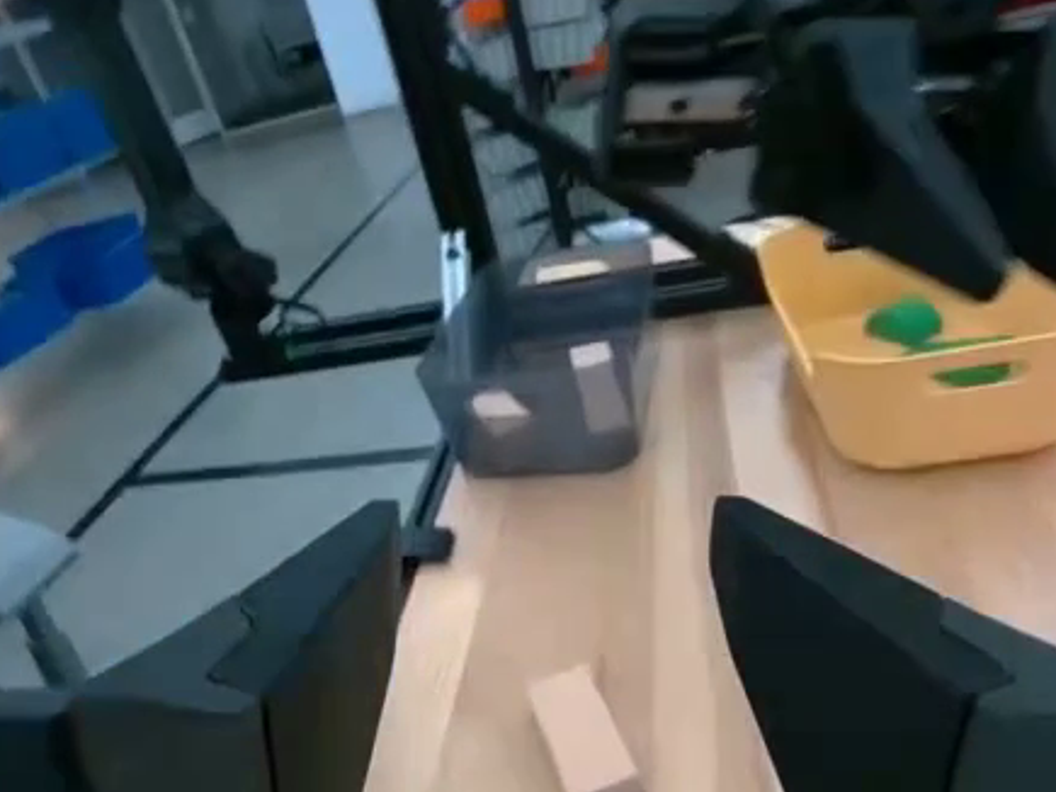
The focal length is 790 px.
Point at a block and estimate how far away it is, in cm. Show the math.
Position in the image: (595, 766)
Edge pixels: (549, 756), (616, 729)
Apparent size = √((616 - 549)² + (756 - 729)²) = 72 px
Actual size ≈ 3.0 cm
Distance = focal length × actual size / apparent size = 790 × 3.0 / 72 = 32.9 cm
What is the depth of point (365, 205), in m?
3.630
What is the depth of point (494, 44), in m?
2.326
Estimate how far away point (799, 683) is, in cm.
8.1
